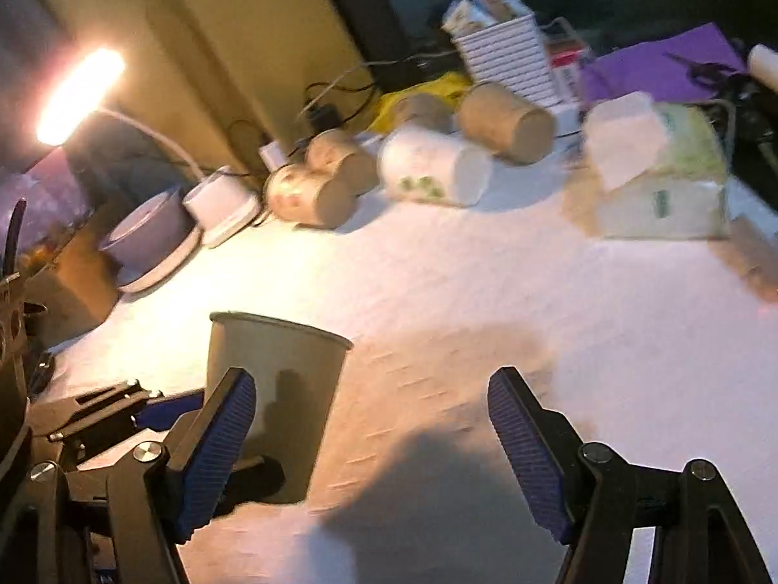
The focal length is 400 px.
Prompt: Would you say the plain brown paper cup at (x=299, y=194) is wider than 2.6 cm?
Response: Yes

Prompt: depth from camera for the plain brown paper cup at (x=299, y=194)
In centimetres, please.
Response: 41.1

